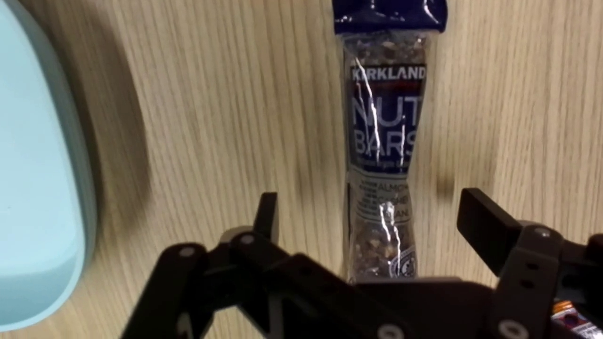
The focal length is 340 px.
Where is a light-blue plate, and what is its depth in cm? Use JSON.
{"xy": [38, 156], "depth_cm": 17.9}
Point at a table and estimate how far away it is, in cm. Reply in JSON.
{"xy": [222, 104], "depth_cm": 16.7}
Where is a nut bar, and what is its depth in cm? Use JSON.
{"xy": [383, 127], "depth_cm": 14.4}
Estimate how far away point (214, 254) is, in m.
0.114
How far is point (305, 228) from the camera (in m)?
0.185
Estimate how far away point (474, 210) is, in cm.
14.4
